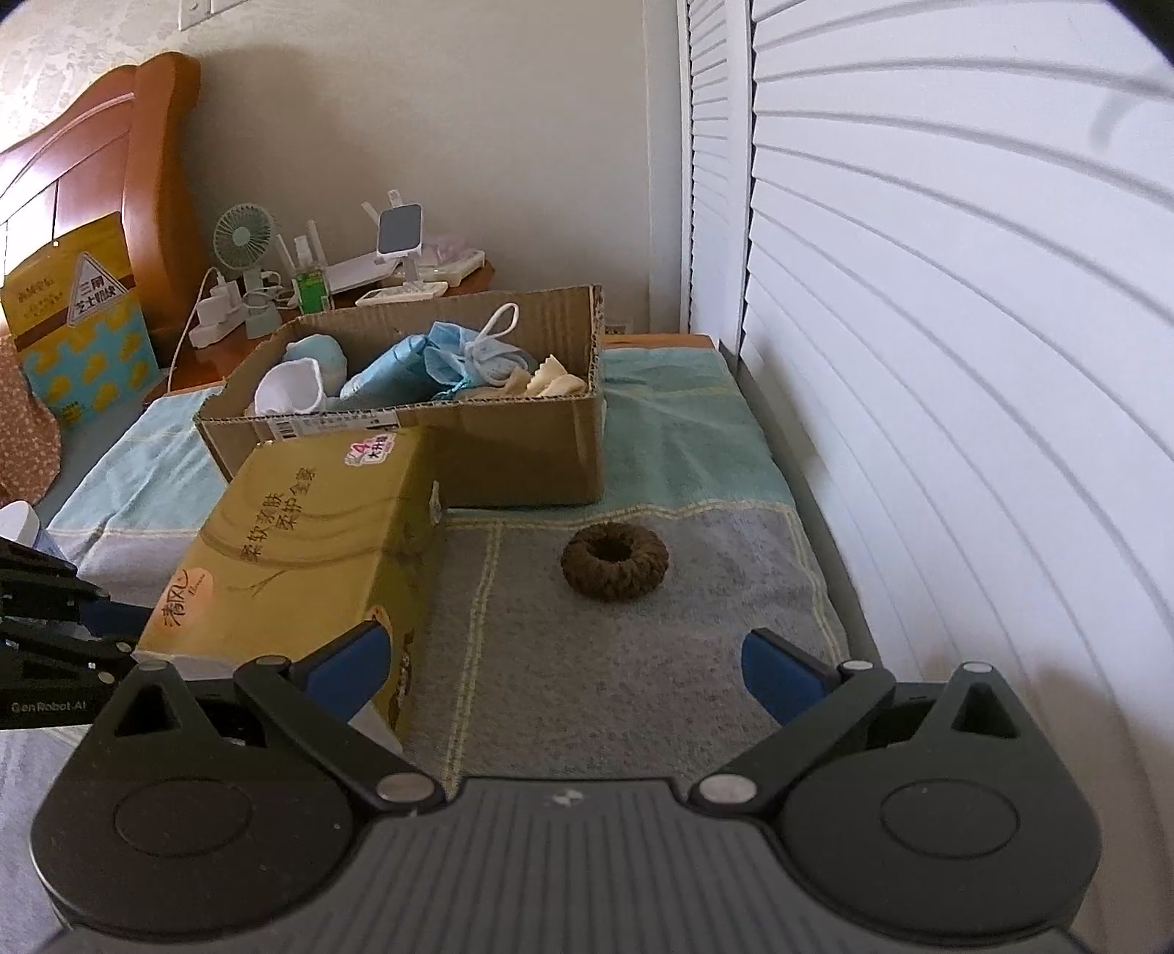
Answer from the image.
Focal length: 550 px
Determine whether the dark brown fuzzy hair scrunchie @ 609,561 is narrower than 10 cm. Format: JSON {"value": true}
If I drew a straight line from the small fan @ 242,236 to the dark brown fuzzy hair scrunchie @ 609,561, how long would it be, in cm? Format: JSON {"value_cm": 77.6}
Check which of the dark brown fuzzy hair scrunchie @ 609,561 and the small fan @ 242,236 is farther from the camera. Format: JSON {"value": "small fan"}
